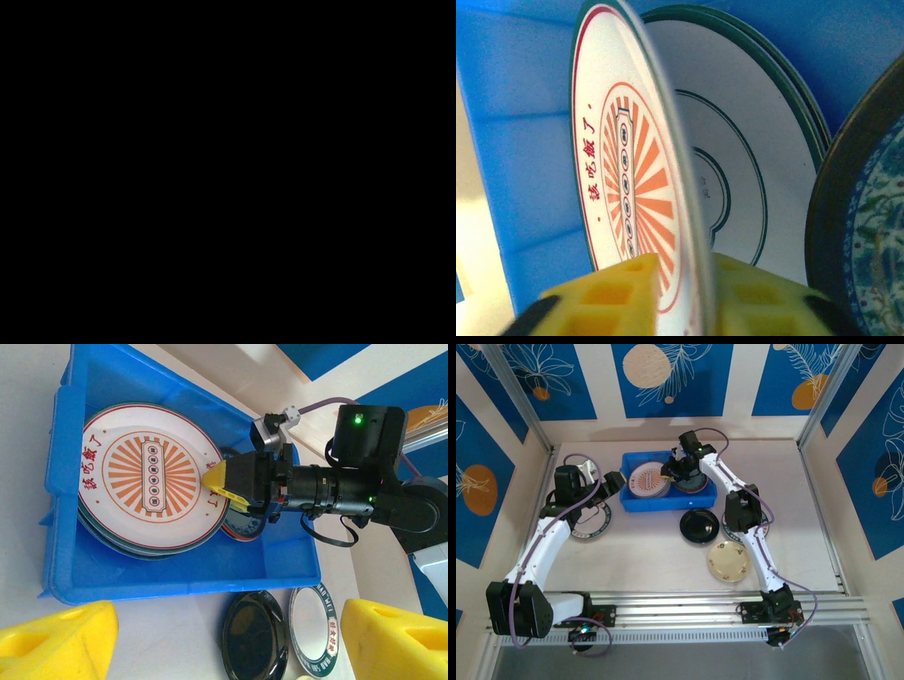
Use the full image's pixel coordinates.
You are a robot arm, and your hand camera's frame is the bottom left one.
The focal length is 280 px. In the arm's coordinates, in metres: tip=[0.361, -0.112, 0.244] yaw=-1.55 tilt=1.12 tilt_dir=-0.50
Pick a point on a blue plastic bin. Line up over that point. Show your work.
Blue plastic bin: pixel (175, 575)
Where the gripper would land: (44, 631)
Error right in the image ≈ 0.128 m
Error up in the image ≈ 0.069 m
Image right, in the arm's axes = (cos(yaw), sin(yaw)) = (cos(-1.55), sin(-1.55)) = (0.021, -1.000)
Image up, in the arm's axes = (-sin(yaw), cos(yaw)) = (1.000, 0.021)
Move = error right × image right + error up × image up = 0.128 × (0.021, -1.000) + 0.069 × (1.000, 0.021) = (0.072, -0.127) m
Goal = tip + move = (0.361, -0.112) + (0.072, -0.127) = (0.433, -0.239) m
Distance to move = √(0.072² + (-0.127)²) = 0.146 m
Lined up before the move (within 0.02 m)? 0.146 ≥ 0.02, so no
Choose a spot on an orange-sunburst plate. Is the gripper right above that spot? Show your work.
Orange-sunburst plate: pixel (150, 474)
Where the gripper would land: (44, 631)
Error right in the image ≈ 0.053 m
Error up in the image ≈ 0.164 m
Image right, in the arm's axes = (cos(yaw), sin(yaw)) = (cos(-1.55), sin(-1.55)) = (0.021, -1.000)
Image up, in the arm's axes = (-sin(yaw), cos(yaw)) = (1.000, 0.021)
Move = error right × image right + error up × image up = 0.053 × (0.021, -1.000) + 0.164 × (1.000, 0.021) = (0.165, -0.050) m
Goal = tip + move = (0.361, -0.112) + (0.165, -0.050) = (0.526, -0.162) m
Distance to move = √(0.165² + (-0.050)²) = 0.172 m
Lined up (within 0.02 m)? 0.172 ≥ 0.02, so no
